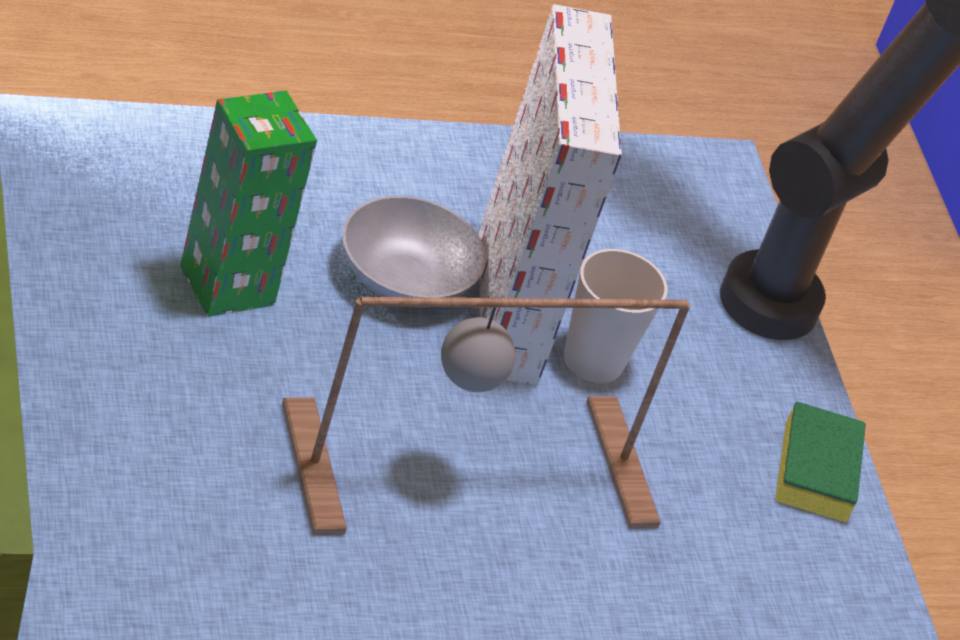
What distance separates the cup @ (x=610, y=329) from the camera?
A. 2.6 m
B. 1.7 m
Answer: A.
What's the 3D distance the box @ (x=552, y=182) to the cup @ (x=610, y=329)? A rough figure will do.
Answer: 0.2 m
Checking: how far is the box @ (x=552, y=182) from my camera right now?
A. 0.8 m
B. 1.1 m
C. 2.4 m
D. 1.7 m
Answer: C.
